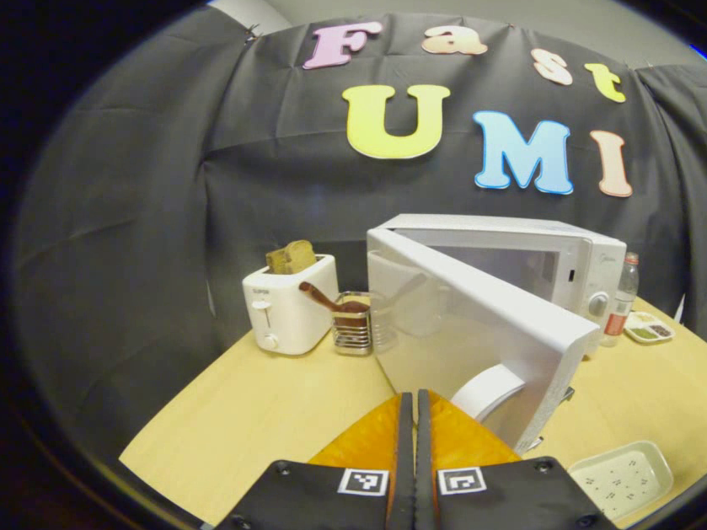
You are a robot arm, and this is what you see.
**camera to the white toaster at pixel (291, 310) distance pls**
Depth: 491mm.

**What is the distance between the camera and the door at pixel (480, 323)?**
It's 145mm away.

**Where along the depth axis is the bottle at pixel (622, 299), counting from the camera?**
About 334mm.

